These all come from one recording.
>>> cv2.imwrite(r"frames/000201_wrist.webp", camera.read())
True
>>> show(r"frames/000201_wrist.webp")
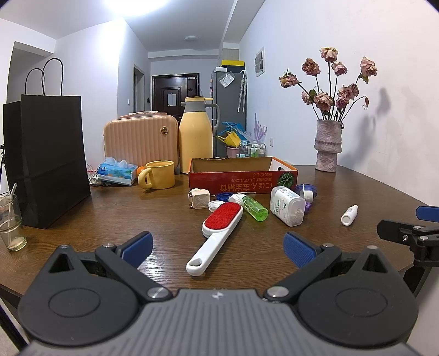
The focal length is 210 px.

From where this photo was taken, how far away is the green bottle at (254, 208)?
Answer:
Roughly 45.0 cm from the viewpoint.
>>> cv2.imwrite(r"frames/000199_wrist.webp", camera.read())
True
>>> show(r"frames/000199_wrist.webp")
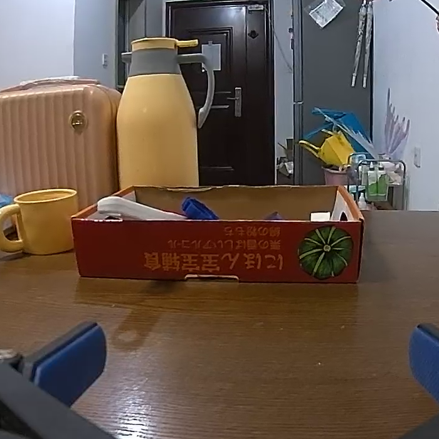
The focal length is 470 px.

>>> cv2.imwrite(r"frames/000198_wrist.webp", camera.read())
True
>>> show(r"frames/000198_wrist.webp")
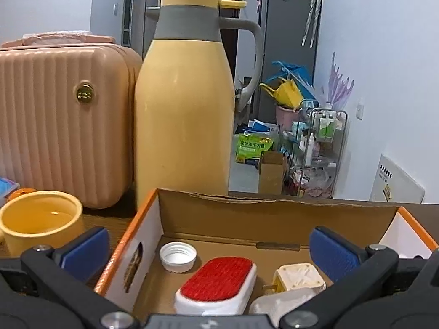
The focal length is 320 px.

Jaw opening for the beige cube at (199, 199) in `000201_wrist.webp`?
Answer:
Something like 5.4 cm.
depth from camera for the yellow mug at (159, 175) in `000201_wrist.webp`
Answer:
Approximately 63.4 cm.
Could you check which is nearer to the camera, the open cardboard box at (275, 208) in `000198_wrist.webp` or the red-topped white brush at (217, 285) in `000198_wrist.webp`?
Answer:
The red-topped white brush sits closer.
